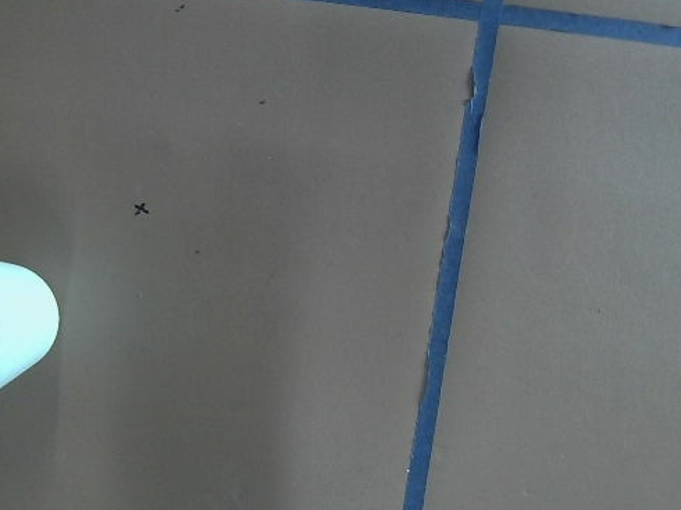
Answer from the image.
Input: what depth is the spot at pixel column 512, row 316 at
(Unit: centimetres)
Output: about 33.9cm
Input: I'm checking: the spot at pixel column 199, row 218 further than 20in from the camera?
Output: nope
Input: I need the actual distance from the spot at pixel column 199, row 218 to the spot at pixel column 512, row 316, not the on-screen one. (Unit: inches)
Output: about 6.8in
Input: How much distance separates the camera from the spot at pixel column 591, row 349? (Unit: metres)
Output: about 0.339m
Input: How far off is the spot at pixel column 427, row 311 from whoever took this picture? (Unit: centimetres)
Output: about 33.9cm
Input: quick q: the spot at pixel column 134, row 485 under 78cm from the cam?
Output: yep
